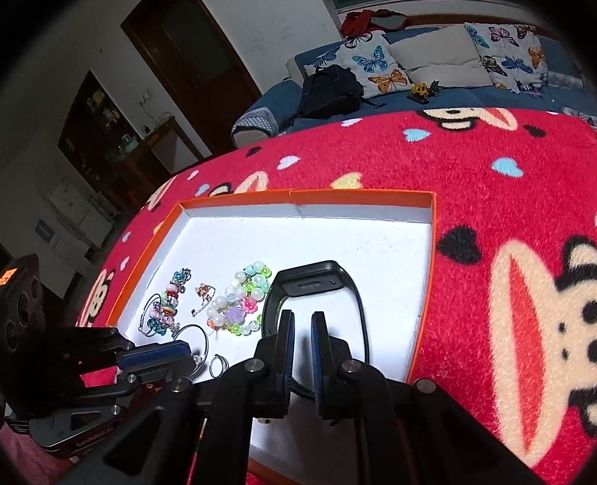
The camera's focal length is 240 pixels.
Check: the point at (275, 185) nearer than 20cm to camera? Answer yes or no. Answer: No.
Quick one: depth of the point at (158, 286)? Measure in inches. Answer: I'd estimate 10.1in.
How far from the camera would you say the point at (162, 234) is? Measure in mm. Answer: Somewhere near 284mm.
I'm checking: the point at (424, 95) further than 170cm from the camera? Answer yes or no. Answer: No.
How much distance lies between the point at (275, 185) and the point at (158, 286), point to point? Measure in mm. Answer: Looks like 186mm.
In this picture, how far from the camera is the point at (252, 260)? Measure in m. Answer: Looks like 0.213m.
